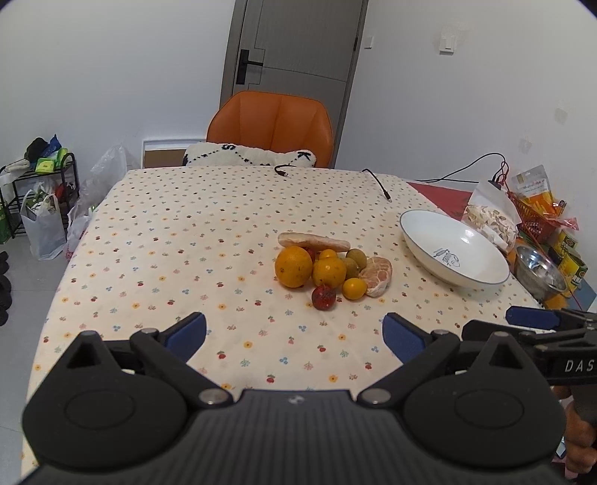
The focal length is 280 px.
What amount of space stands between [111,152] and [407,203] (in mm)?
1548

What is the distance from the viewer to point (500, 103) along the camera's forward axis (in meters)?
0.755

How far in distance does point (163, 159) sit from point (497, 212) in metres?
1.710

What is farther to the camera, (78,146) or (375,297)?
(78,146)

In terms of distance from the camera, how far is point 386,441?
0.044 meters

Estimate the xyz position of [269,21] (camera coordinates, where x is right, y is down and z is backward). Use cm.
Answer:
(-16.7, -142.6, -129.6)

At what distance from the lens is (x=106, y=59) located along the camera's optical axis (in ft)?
3.556

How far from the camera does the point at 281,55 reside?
146.1 centimetres

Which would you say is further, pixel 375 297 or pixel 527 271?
pixel 527 271

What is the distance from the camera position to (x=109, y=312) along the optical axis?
225mm

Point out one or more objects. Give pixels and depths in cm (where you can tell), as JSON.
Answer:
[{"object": "orange chair", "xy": [271, 125], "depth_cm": 101.2}, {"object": "empty white bowl", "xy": [453, 257], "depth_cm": 41.7}, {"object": "steel bowl", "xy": [541, 274]}, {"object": "long peeled segment", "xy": [313, 241], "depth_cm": 33.6}, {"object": "small red fruit", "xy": [323, 296], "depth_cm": 27.9}]

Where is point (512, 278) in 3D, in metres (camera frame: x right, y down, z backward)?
(0.393, 0.053, -0.389)

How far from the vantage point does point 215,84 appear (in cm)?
146.4

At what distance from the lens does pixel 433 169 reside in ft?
3.869

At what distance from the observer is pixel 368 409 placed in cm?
5.5

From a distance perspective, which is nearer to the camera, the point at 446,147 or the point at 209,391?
the point at 209,391

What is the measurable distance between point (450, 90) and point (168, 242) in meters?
1.310

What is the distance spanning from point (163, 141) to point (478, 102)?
176.5cm
